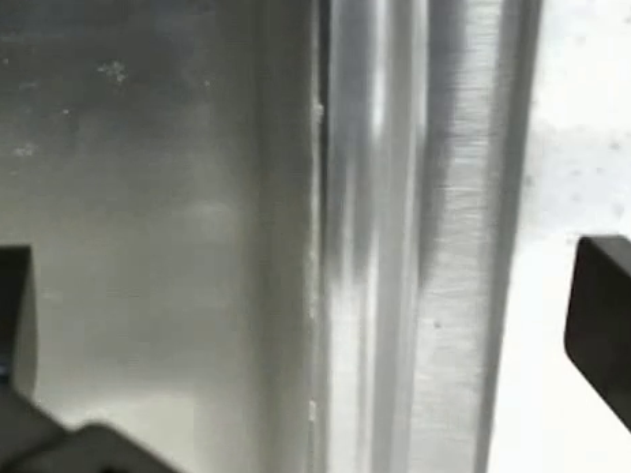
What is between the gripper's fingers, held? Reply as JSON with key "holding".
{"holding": null}
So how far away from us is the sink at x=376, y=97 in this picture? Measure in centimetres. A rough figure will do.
It's roughly 27 centimetres from the lens.
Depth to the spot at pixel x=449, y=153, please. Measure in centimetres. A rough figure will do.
Somewhere near 28 centimetres.
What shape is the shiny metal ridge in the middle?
Long, narrow, nearly straight strip
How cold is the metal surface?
Can't tell from a photo
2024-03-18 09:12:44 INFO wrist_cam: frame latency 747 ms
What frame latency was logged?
747 ms
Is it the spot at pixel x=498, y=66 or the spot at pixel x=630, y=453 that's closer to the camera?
It's the spot at pixel x=498, y=66.
